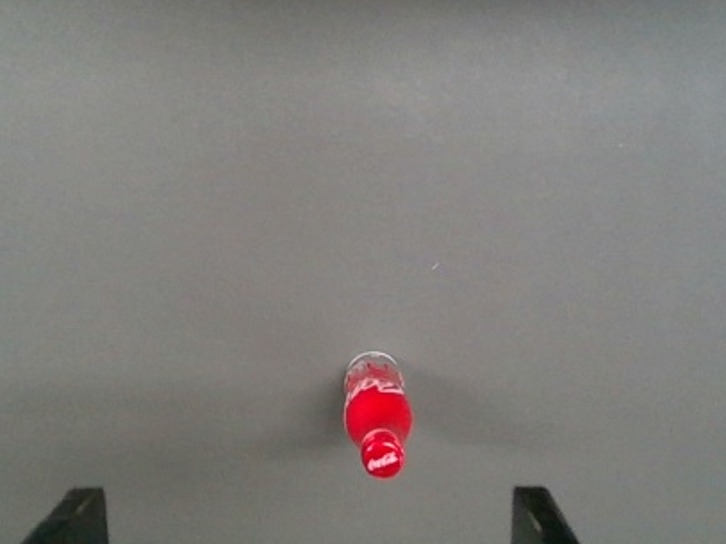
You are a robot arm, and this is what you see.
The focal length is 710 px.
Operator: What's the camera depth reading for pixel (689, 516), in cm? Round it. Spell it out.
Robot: Sixty-nine centimetres.
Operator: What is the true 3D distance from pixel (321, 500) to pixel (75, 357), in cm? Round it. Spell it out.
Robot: Twenty-six centimetres.
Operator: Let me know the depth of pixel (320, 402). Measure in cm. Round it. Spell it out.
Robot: Sixty-five centimetres.
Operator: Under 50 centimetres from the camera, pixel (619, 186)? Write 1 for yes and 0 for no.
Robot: 0
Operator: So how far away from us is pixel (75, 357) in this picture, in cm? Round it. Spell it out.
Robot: Sixty-four centimetres.
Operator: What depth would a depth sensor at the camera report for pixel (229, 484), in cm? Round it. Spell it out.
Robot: Sixty-six centimetres.
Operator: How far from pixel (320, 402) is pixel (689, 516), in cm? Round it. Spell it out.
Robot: Thirty-seven centimetres.
